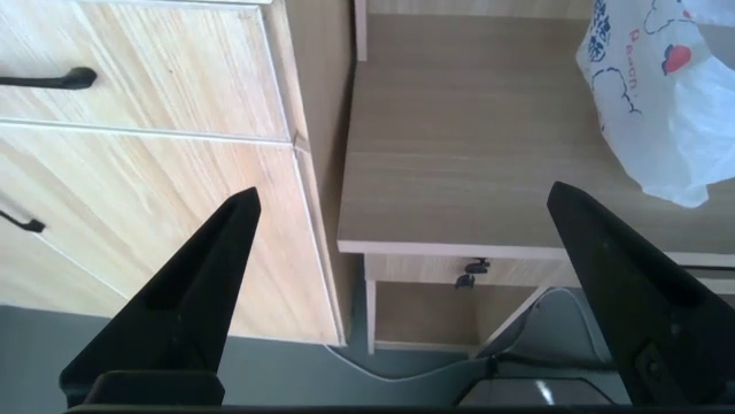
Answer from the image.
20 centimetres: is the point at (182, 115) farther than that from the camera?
yep
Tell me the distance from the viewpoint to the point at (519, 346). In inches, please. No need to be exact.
About 40 inches.
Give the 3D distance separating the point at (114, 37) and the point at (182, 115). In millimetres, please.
Somewhere around 75 millimetres.
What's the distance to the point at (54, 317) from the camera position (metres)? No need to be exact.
Estimated at 1.10 metres.
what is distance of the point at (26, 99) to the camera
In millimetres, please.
Estimated at 333 millimetres.
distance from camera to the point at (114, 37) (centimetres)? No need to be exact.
Estimated at 27 centimetres.
